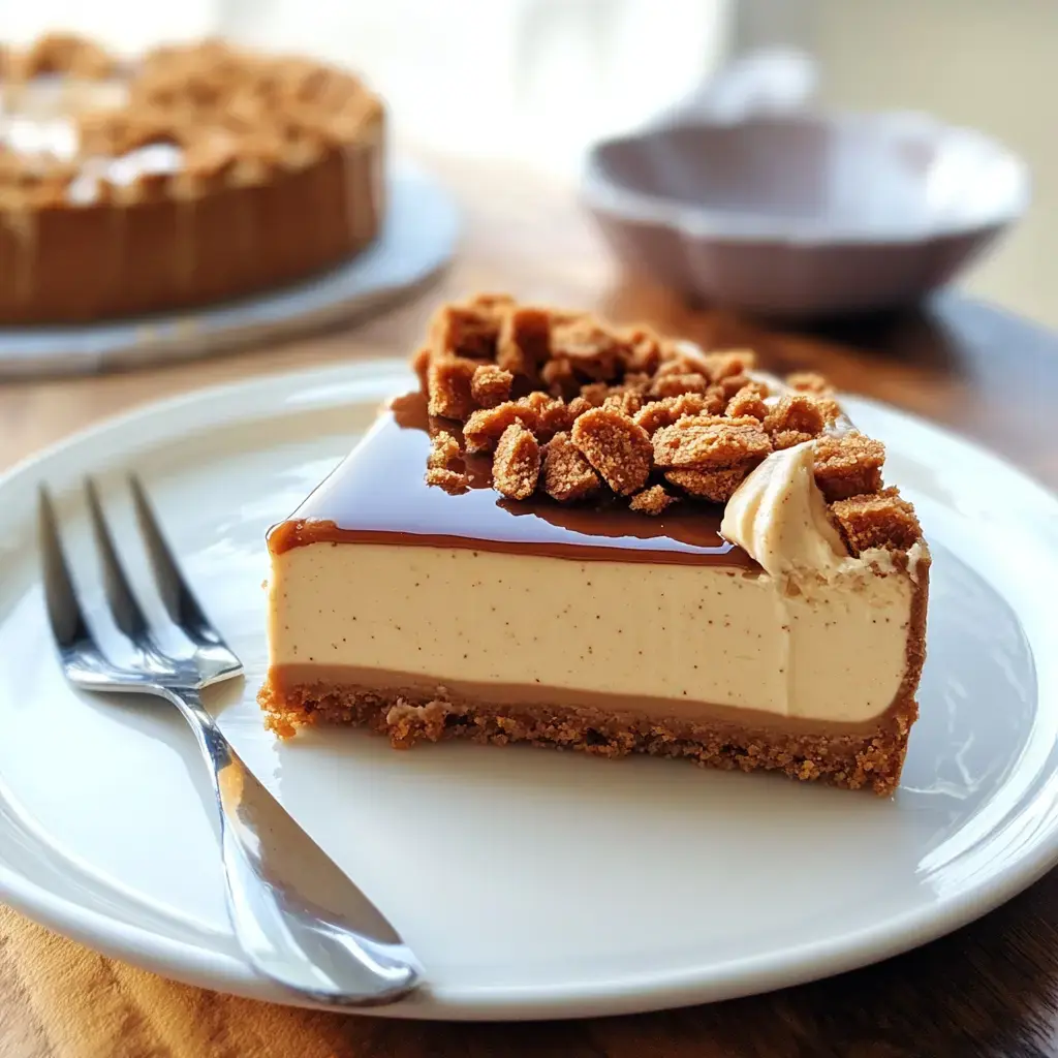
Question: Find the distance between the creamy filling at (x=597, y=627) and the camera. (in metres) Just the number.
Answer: 0.35

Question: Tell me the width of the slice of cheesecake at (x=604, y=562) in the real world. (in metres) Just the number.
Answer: 0.08

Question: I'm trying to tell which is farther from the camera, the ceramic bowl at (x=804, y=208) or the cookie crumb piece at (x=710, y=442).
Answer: ceramic bowl

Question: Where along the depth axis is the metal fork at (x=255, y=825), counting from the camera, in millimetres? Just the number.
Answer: 313

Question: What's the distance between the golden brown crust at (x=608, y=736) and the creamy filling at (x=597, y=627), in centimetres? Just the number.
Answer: 2

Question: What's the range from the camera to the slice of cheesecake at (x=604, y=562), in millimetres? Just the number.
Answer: 344

